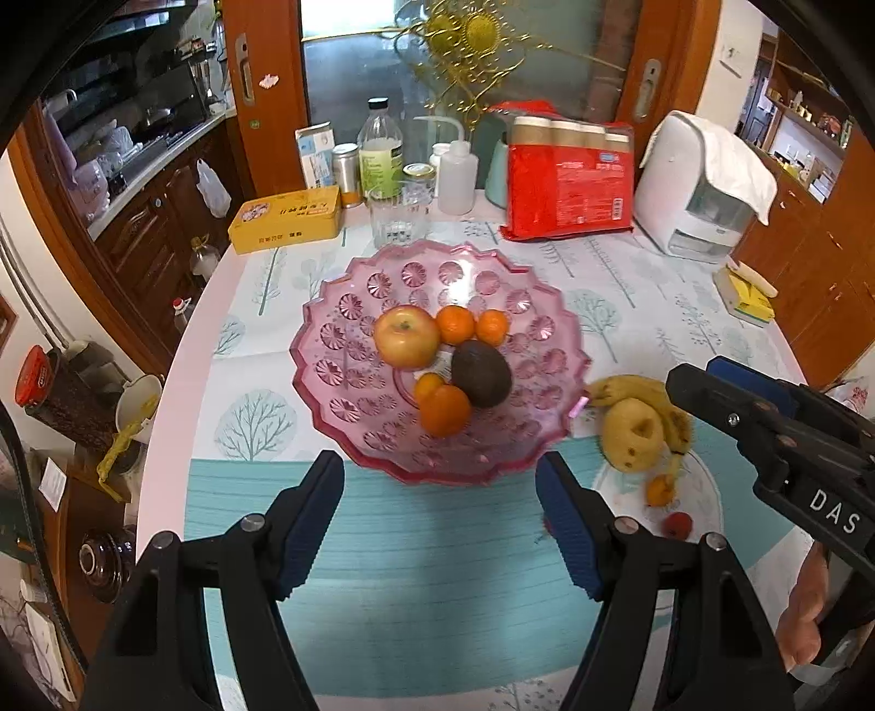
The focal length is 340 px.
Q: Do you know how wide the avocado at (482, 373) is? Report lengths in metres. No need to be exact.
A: I'd put it at 0.07 m.
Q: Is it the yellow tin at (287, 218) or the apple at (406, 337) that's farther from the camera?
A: The farther one is the yellow tin.
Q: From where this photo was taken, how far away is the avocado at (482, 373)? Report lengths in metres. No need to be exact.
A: That's 0.29 m.
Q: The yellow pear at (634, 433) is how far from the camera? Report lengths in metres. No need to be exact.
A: Its depth is about 0.27 m.
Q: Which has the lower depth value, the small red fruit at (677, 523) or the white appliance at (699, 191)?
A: The small red fruit is closer to the camera.
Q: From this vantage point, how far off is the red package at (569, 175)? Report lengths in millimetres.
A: I'd say 423 mm.
